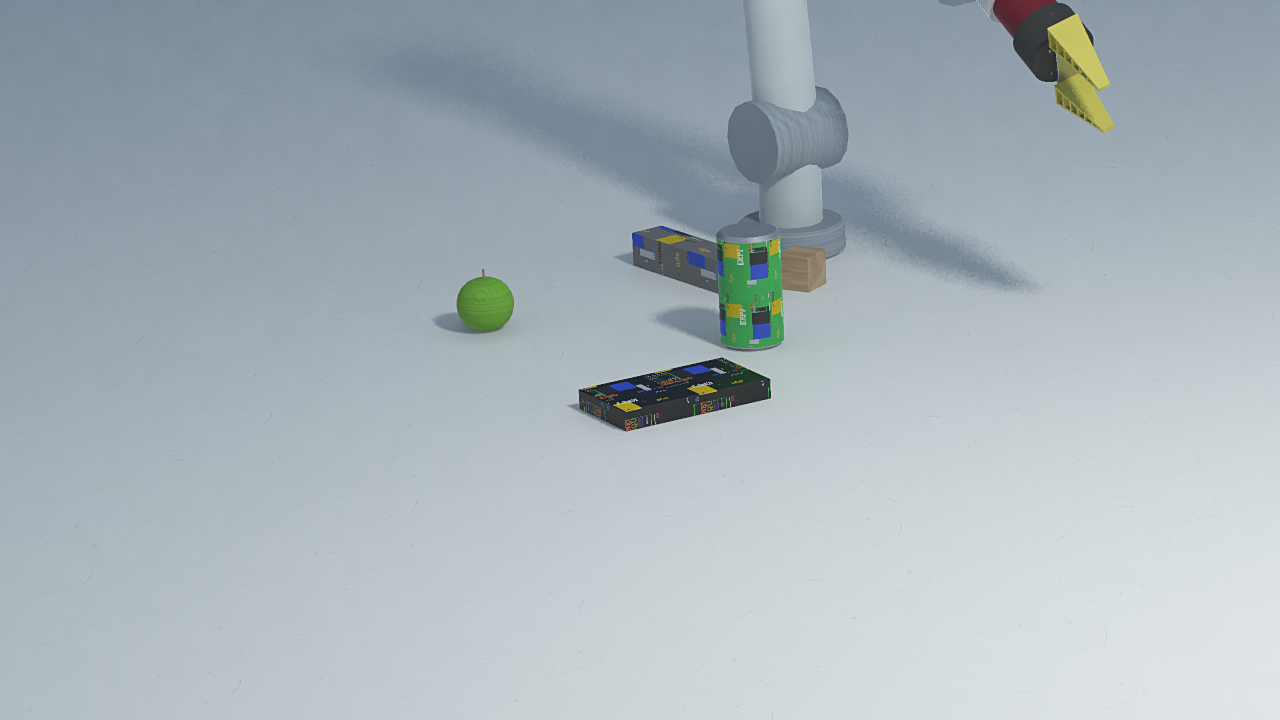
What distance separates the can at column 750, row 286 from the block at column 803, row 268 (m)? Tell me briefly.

Just about 0.22 m.

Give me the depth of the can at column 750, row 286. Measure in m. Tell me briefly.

It's 4.72 m away.

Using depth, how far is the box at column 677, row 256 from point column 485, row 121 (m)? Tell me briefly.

Estimated: 0.77 m.

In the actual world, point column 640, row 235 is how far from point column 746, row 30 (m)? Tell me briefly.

roughly 0.25 m

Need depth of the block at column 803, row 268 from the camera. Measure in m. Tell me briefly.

Roughly 4.93 m.

